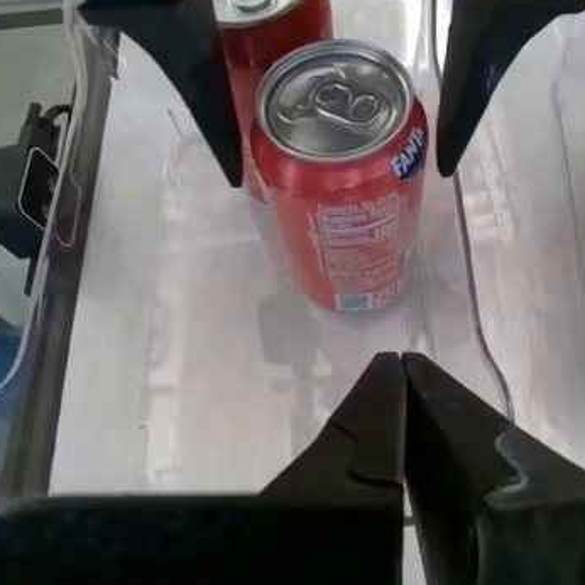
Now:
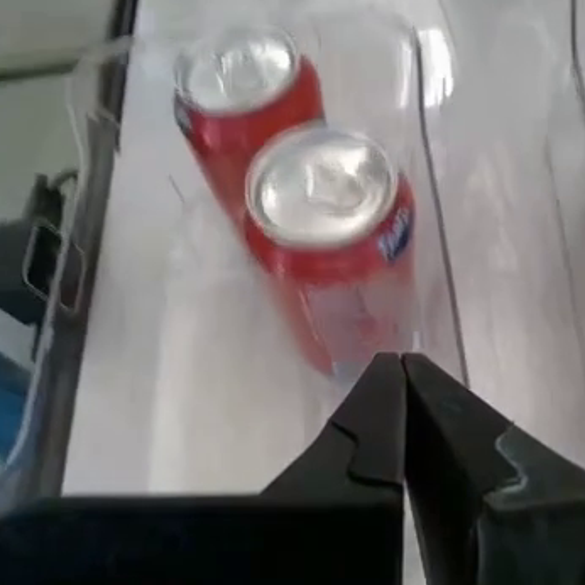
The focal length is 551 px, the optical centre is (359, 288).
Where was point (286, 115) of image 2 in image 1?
[296, 31]
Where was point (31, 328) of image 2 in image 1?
[24, 262]
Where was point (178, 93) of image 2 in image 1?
hidden
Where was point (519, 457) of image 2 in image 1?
on the gripper
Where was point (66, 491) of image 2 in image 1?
[63, 421]
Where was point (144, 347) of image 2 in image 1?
[142, 281]
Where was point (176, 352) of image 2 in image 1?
[175, 287]
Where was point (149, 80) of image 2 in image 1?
hidden
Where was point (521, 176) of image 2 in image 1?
[529, 119]
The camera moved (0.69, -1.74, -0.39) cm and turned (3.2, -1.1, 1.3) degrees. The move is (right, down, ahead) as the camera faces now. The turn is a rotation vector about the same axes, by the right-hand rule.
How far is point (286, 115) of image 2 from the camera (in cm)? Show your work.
Same point in image 1: (296, 31)
Lens distortion: small
With the camera's turn undone = (296, 31) rotated by (-3.2, 1.1, -1.3) degrees = (303, 69)
Parallax in y = 69 - 115 = -46 px
Pixels from centre = 69 - 288 = -219 px
Depth = (focal length * move down - pixels from centre * move ahead) / parallax = (551 * (-1.74) - (-219) * (-0.39)) / (-46) = (-958.74 - 85.41) / (-46) = -1044.15 / (-46) = 22.7 cm
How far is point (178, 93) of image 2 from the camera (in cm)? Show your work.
Same point in image 1: hidden, so can't triangulate
Estimated depth ~ 23.1 cm
